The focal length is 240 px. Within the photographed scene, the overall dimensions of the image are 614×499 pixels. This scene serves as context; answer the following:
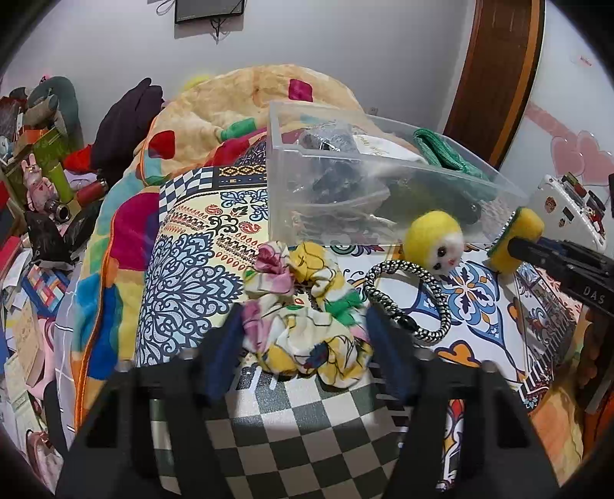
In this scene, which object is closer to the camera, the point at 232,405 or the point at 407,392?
the point at 407,392

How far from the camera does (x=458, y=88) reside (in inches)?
58.30

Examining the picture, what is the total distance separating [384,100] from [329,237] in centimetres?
194.3

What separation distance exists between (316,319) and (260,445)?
0.220 ft

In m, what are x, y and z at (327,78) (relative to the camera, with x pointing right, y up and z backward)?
(0.076, 0.635, -0.716)

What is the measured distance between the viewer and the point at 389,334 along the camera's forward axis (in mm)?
88

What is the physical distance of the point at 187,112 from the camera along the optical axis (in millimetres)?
562

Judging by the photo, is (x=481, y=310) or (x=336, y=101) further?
(x=336, y=101)

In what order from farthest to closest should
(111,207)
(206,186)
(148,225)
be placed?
1. (111,207)
2. (148,225)
3. (206,186)

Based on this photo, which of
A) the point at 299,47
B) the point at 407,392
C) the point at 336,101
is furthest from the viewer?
the point at 299,47

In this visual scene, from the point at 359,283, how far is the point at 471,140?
224.3 centimetres

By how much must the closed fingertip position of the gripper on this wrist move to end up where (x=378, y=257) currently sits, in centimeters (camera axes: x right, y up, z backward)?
(5.4, 2.7, -4.4)

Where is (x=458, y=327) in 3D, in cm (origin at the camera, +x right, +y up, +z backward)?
(10.4, -5.5, -13.3)

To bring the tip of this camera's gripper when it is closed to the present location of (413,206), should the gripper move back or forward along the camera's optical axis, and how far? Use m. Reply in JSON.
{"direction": "forward", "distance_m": 0.026}

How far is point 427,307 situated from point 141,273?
38.1 centimetres

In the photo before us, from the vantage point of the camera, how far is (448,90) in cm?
158.7

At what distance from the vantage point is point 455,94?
155.5cm

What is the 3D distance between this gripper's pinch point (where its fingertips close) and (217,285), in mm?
58

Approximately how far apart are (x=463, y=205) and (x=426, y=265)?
67 millimetres

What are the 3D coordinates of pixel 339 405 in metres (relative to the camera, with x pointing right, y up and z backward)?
(0.015, -0.076, -0.095)

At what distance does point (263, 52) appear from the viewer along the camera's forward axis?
107.3cm

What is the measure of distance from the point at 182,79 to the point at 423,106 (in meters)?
1.973

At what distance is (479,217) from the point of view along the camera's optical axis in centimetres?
17.6

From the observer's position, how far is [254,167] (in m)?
0.260

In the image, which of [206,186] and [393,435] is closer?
[393,435]

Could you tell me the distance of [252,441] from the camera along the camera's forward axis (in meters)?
0.077

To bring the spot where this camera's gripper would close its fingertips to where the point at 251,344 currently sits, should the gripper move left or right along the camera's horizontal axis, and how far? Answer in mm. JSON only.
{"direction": "left", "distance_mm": 26}
